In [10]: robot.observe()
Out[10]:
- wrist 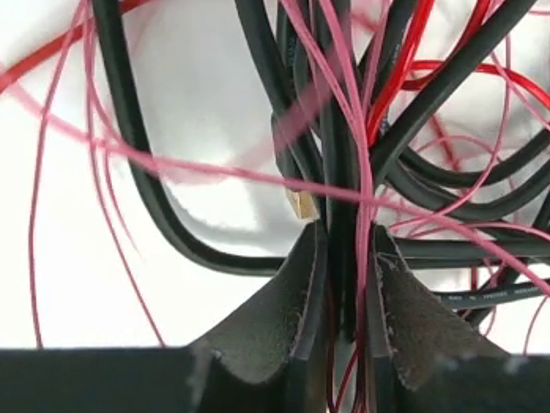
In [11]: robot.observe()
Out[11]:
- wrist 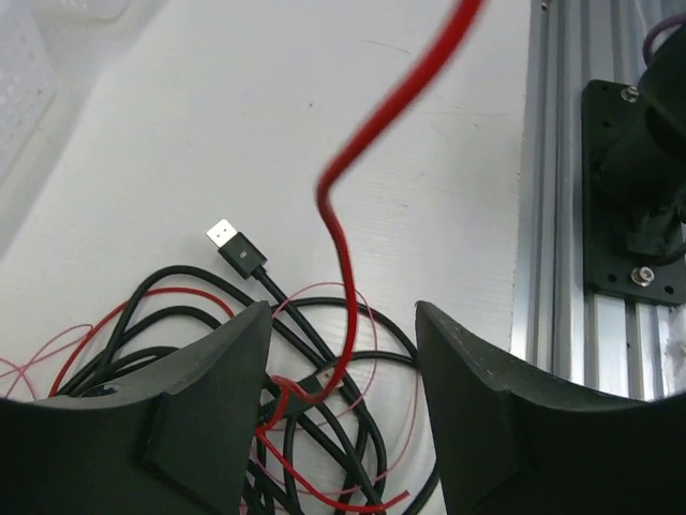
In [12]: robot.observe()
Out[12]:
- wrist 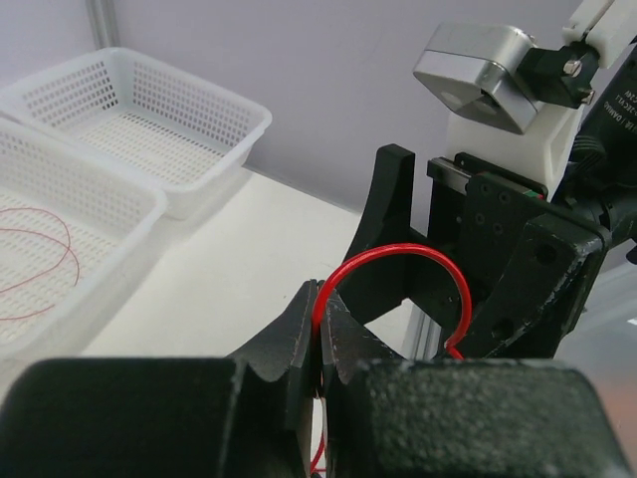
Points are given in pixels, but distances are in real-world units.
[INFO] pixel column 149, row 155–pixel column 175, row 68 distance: 16.6 centimeters.
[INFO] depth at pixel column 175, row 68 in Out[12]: 69.7 centimeters.
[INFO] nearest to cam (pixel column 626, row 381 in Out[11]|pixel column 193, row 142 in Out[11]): Pixel column 626, row 381 in Out[11].
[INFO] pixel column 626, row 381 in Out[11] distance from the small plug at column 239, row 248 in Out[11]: 27.2 centimeters.
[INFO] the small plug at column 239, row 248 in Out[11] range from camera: 27.0 centimeters.
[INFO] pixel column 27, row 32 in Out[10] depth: 16.8 centimeters.
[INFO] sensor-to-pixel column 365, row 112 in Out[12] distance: 64.5 centimeters.
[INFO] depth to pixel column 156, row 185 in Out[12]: 50.8 centimeters.
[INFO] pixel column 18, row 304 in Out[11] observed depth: 28.1 centimeters.
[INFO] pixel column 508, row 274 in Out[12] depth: 15.3 centimeters.
